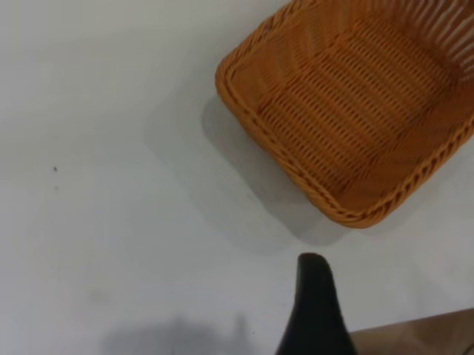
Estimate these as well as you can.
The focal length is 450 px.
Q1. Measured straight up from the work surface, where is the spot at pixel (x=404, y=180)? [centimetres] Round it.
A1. 9 cm

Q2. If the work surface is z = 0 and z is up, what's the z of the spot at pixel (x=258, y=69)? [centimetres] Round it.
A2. 5 cm

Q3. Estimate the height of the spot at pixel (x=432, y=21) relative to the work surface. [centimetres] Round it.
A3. 4 cm

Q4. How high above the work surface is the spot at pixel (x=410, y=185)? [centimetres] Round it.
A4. 9 cm

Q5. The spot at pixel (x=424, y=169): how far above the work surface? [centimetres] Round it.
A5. 9 cm

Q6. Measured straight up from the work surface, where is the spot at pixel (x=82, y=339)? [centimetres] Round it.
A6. 0 cm

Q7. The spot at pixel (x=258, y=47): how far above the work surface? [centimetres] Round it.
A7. 8 cm

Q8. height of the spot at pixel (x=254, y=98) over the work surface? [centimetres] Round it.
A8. 2 cm

